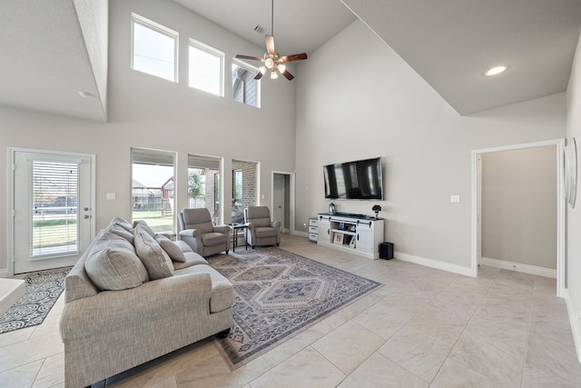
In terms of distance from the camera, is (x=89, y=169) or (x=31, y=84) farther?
(x=89, y=169)

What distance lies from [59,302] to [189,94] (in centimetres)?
447

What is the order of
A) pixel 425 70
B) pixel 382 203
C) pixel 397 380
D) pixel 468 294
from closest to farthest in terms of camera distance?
pixel 397 380 → pixel 425 70 → pixel 468 294 → pixel 382 203

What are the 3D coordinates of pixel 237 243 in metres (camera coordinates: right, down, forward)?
(-1.36, 1.28, 5.65)

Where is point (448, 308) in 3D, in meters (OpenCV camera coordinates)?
(1.83, 1.32, 2.53)

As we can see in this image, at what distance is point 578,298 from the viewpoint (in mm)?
1935

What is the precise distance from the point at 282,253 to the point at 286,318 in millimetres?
2435

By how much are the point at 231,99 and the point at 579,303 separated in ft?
21.8

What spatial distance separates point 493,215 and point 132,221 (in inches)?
277

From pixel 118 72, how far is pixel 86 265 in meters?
4.46

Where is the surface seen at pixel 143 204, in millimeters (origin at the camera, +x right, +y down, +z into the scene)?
(-3197, 238, 4793)

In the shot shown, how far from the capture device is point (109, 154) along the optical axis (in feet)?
14.0

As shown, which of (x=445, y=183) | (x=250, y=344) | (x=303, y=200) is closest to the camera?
(x=250, y=344)

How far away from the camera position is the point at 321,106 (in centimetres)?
634

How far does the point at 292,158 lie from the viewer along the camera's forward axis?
7.15 metres

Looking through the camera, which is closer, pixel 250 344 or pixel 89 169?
pixel 250 344

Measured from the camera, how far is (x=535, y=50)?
2029 millimetres

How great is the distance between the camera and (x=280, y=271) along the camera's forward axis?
12.1 feet

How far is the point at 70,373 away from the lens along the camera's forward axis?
1.35 meters

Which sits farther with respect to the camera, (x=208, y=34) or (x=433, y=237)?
(x=208, y=34)

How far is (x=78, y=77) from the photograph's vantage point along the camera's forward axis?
2.55 meters

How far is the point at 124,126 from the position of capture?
14.5 ft

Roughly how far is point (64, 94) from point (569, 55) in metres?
5.81
